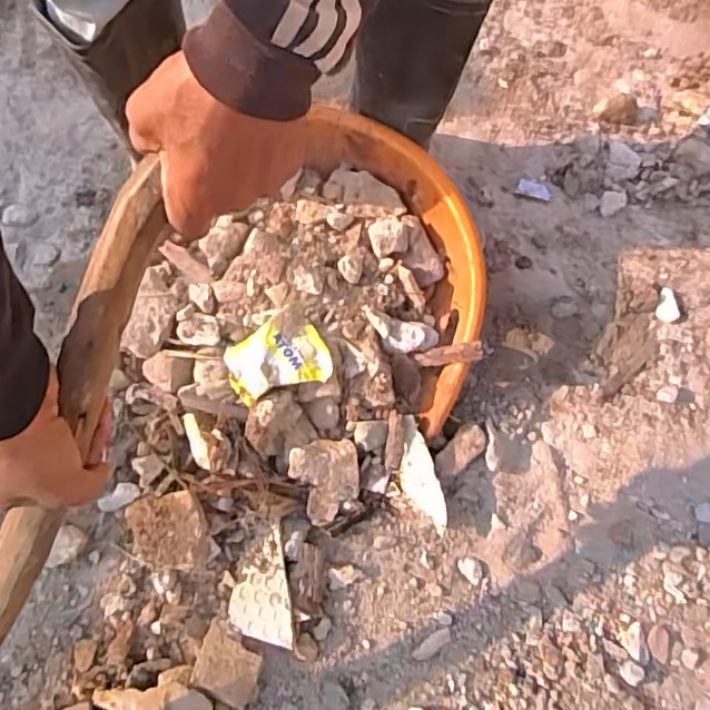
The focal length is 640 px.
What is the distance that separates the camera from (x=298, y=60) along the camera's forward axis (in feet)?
1.02

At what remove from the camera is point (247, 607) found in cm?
73.5

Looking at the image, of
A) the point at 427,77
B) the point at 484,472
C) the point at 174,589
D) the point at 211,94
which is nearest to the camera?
the point at 211,94

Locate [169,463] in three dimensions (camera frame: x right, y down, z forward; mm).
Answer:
(-212, 124, 732)

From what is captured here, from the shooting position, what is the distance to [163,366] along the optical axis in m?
0.74

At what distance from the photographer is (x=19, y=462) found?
382 millimetres

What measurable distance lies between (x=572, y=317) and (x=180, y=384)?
51.6cm

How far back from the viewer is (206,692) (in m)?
0.67

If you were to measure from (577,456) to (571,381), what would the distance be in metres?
0.10

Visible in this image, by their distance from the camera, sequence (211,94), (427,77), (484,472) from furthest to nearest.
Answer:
(484,472), (427,77), (211,94)

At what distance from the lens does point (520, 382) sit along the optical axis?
2.737 ft

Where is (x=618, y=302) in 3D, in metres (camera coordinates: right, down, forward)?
(0.358, -0.072, 0.870)

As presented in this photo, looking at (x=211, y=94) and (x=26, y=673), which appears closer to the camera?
(x=211, y=94)

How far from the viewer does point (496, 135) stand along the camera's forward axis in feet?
3.03

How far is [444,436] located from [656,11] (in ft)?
2.45

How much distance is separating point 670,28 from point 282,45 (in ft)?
3.04

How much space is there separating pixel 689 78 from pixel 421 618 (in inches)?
34.03

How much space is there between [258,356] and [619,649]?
536 mm

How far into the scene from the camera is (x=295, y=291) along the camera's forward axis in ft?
2.47

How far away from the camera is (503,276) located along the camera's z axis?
34.40 inches

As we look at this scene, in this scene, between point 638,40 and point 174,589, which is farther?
point 638,40

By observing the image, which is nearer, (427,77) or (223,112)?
(223,112)

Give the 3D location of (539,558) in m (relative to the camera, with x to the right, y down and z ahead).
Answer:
(0.225, 0.248, 0.782)
